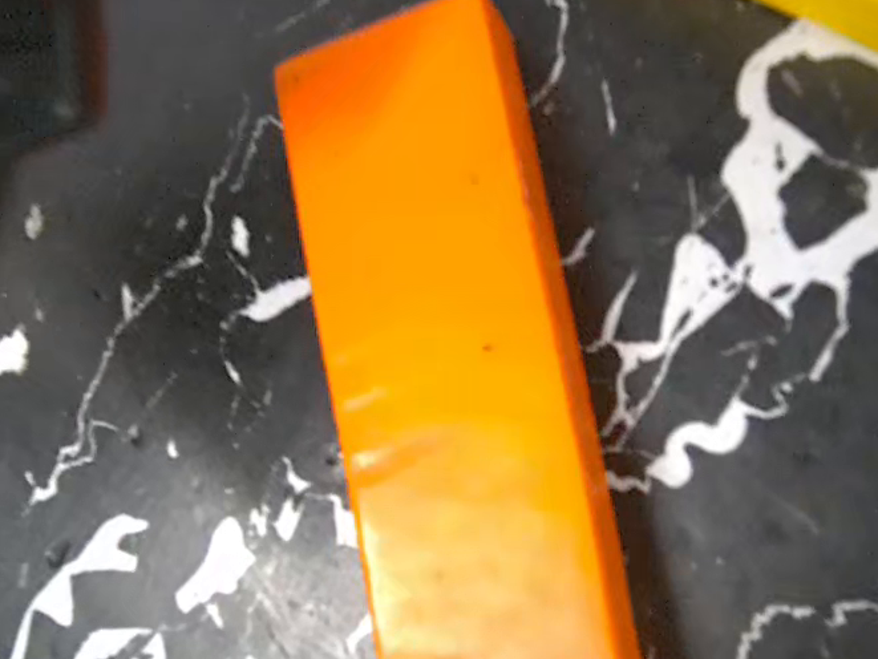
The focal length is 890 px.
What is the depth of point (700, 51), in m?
0.112
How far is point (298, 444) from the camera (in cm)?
12.4
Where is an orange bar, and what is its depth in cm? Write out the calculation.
Position in the image: (427, 233)
Edge pixels: (339, 434), (586, 389)
Apparent size = sqrt((586 - 339)^2 + (434 - 389)^2) = 251 px
Actual size: about 2.9 cm
Depth = focal length * actual size / apparent size = 890 * 2.9 / 251 = 10.3 cm
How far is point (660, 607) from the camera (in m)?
0.109
